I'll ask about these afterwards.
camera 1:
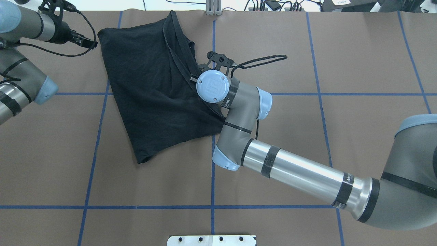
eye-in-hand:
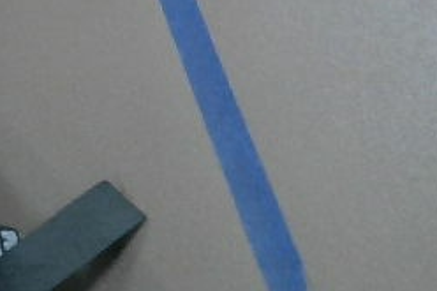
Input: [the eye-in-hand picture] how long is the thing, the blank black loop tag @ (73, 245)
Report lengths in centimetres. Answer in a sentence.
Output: I'd say 3.7 centimetres.
